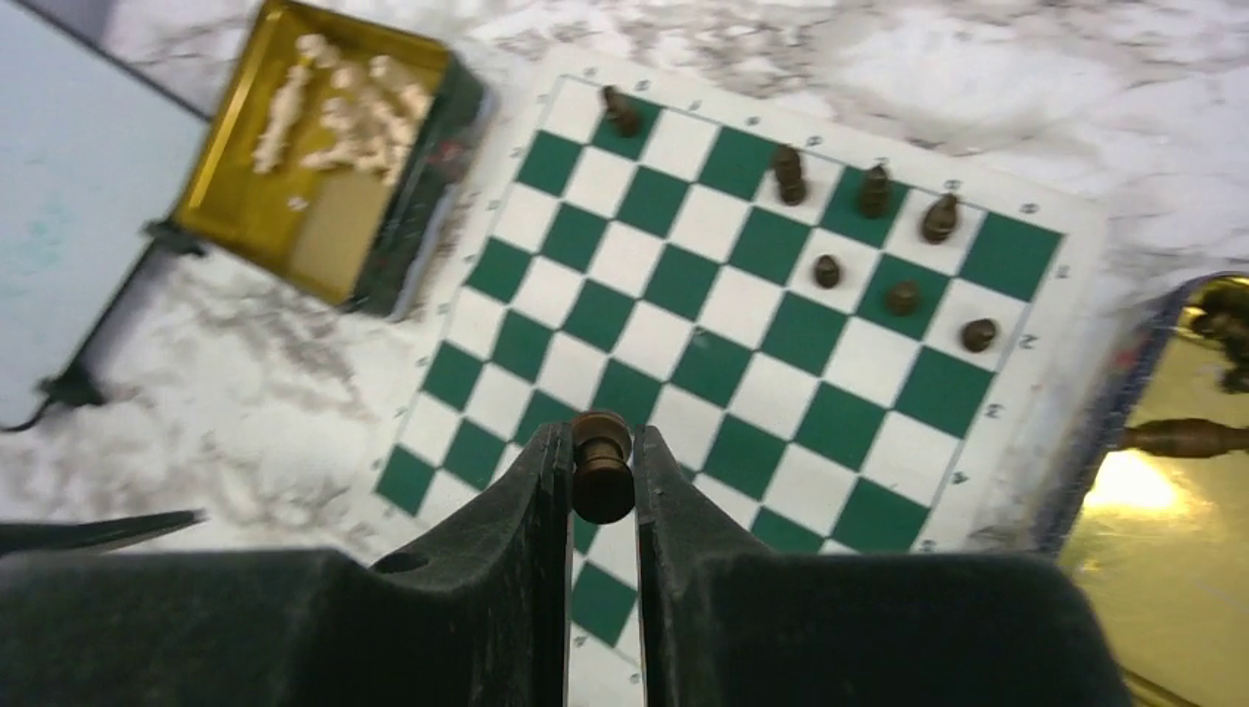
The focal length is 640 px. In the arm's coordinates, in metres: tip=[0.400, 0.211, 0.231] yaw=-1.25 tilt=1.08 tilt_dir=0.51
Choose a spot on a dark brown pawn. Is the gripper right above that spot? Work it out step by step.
Dark brown pawn: pixel (622, 117)
Where the gripper would land: (605, 438)
Error right in the picture ≈ -0.059 m, ignoring height (the point only appears right of the landing spot because of the viewpoint)
Error up in the picture ≈ 0.193 m
Picture right, in the arm's axes = (cos(yaw), sin(yaw)) = (cos(-1.25), sin(-1.25)) = (0.315, -0.949)
Picture up, in the arm's axes = (-sin(yaw), cos(yaw)) = (0.949, 0.315)
Move = error right × picture right + error up × picture up = -0.059 × (0.315, -0.949) + 0.193 × (0.949, 0.315) = (0.165, 0.117) m
Target = tip + move = (0.400, 0.211) + (0.165, 0.117) = (0.565, 0.328) m
Distance to move = √(0.165² + 0.117²) = 0.202 m
Lined up (within 0.02 m)? 0.202 ≥ 0.02, so no
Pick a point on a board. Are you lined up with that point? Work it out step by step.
Board: pixel (626, 295)
Where the gripper would land: (605, 438)
Error right in the picture ≈ -0.067 m, ignoring height (the point only appears right of the landing spot because of the viewpoint)
Error up in the picture ≈ 0.094 m
Picture right, in the arm's axes = (cos(yaw), sin(yaw)) = (cos(-1.25), sin(-1.25)) = (0.315, -0.949)
Picture up, in the arm's axes = (-sin(yaw), cos(yaw)) = (0.949, 0.315)
Move = error right × picture right + error up × picture up = -0.067 × (0.315, -0.949) + 0.094 × (0.949, 0.315) = (0.068, 0.093) m
Target = tip + move = (0.400, 0.211) + (0.068, 0.093) = (0.468, 0.304) m
Distance to move = √(0.068² + 0.093²) = 0.115 m
Lined up (within 0.02 m)? 0.115 ≥ 0.02, so no
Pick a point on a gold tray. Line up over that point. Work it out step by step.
Gold tray: pixel (310, 243)
Where the gripper would land: (605, 438)
Error right in the picture ≈ -0.302 m
Error up in the picture ≈ 0.152 m
Picture right, in the arm's axes = (cos(yaw), sin(yaw)) = (cos(-1.25), sin(-1.25)) = (0.315, -0.949)
Picture up, in the arm's axes = (-sin(yaw), cos(yaw)) = (0.949, 0.315)
Move = error right × picture right + error up × picture up = -0.302 × (0.315, -0.949) + 0.152 × (0.949, 0.315) = (0.049, 0.334) m
Target = tip + move = (0.400, 0.211) + (0.049, 0.334) = (0.449, 0.545) m
Distance to move = √(0.049² + 0.334²) = 0.338 m
Already lined up (within 0.02 m)? 0.338 ≥ 0.02, so no
